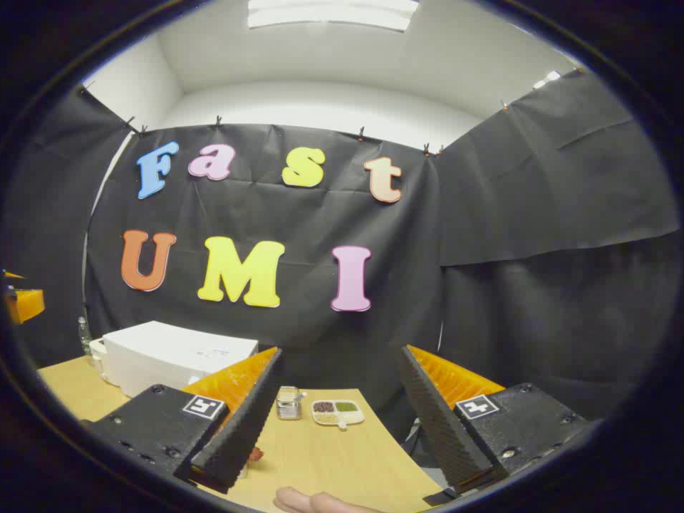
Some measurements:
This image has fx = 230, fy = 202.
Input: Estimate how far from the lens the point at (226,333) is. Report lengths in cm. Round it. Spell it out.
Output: Eighty-one centimetres
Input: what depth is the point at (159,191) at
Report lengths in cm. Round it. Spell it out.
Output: Seventy-six centimetres
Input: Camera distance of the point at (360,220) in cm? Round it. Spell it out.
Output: One hundred two centimetres
